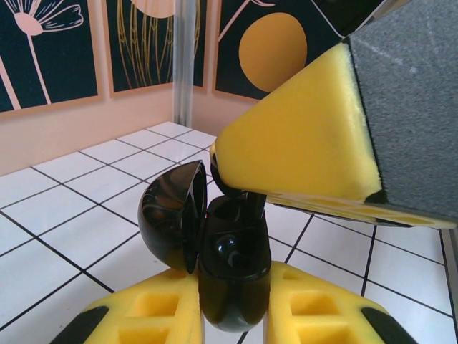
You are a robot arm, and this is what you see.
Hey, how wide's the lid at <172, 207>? 2.1cm
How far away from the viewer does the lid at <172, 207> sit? 7.3cm
